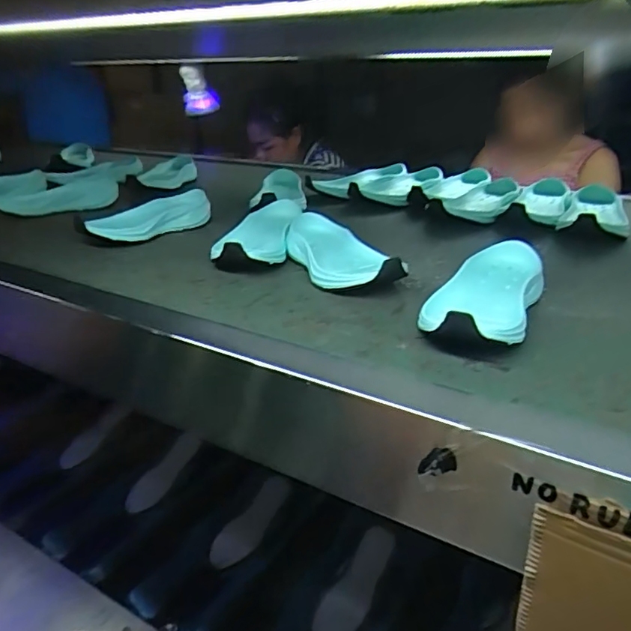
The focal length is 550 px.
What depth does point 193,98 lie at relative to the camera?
1496 mm

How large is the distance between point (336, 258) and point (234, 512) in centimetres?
46.1

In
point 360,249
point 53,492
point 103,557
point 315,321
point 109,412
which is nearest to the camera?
point 315,321

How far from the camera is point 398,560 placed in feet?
2.38

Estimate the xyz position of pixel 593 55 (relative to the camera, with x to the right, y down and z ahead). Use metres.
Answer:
(0.555, -0.518, 1.098)

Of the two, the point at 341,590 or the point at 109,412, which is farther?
the point at 109,412

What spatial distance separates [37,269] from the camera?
60.2 cm

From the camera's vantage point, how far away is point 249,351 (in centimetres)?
41.8

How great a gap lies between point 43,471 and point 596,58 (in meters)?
1.34

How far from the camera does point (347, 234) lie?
634 mm

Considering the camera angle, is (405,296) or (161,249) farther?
(161,249)

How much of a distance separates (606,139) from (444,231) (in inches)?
31.02

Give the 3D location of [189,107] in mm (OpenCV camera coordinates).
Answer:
(-354, -584, 1545)

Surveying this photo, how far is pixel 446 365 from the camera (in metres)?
0.41

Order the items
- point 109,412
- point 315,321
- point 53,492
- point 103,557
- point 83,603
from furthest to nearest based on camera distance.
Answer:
point 109,412 > point 53,492 > point 103,557 > point 83,603 > point 315,321

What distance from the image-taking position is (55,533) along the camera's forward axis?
33.95 inches

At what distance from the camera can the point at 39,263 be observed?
61.9 centimetres

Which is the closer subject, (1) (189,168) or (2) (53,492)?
(2) (53,492)

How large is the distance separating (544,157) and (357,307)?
1.03 meters

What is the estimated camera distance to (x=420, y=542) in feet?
2.38

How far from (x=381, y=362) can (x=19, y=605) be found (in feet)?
2.01

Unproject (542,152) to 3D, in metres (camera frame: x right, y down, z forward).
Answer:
(0.546, -0.392, 1.322)

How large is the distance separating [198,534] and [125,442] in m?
0.28
